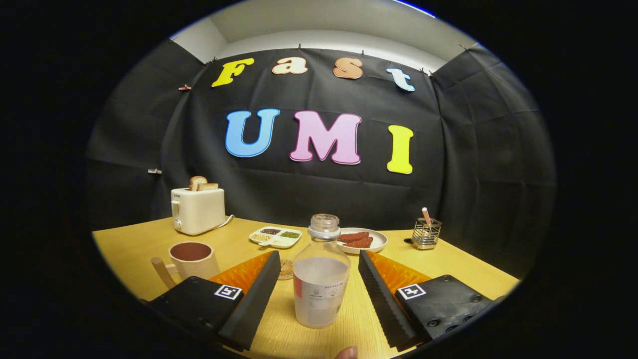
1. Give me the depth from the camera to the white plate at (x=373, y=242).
About 49.8 cm
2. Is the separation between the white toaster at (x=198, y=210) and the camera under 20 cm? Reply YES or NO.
NO
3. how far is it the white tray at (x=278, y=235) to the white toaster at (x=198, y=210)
About 28.7 cm
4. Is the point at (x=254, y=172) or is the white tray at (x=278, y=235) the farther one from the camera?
The point at (x=254, y=172)
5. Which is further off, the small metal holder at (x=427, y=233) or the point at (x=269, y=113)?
The point at (x=269, y=113)
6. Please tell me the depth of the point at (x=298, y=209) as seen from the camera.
About 76.0 cm
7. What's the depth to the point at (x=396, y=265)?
About 10.7 cm
